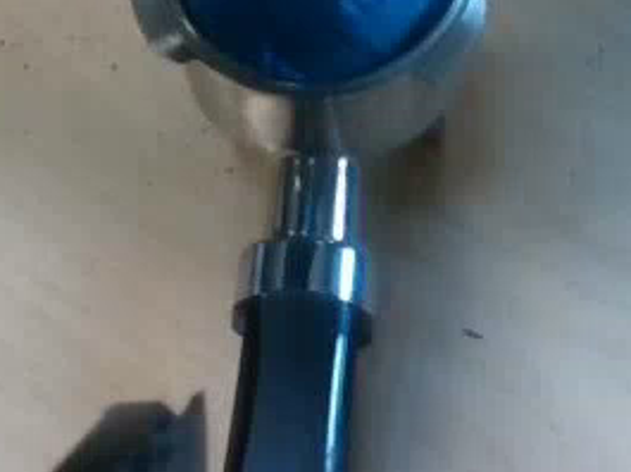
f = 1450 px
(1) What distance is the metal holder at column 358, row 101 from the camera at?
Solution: 25.7 centimeters
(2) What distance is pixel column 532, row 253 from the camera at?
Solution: 30.4 centimeters
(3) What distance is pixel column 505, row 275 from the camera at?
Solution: 30.2 centimeters
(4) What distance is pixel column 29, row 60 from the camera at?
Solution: 33.8 centimeters
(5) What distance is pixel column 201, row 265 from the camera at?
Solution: 30.8 centimeters
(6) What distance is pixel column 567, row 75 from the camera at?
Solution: 32.7 centimeters
